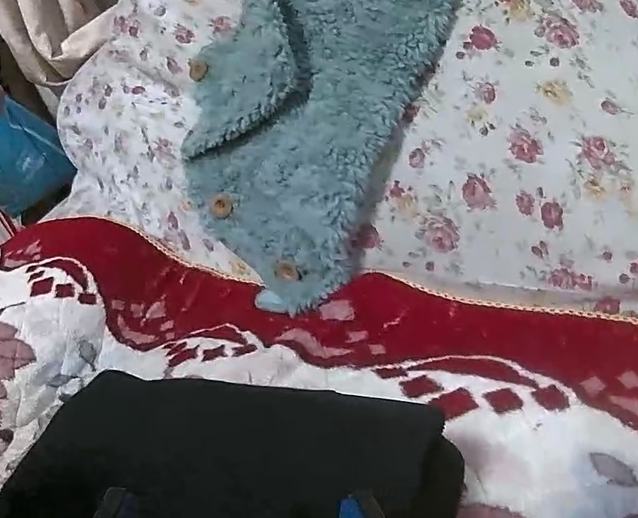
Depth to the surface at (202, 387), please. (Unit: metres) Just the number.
0.209

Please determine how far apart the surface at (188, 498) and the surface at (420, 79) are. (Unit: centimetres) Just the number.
39.1

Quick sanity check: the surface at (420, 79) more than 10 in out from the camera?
Yes.

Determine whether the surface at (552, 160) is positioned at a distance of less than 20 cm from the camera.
No.

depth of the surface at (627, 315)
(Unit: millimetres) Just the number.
315

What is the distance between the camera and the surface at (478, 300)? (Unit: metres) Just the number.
0.389

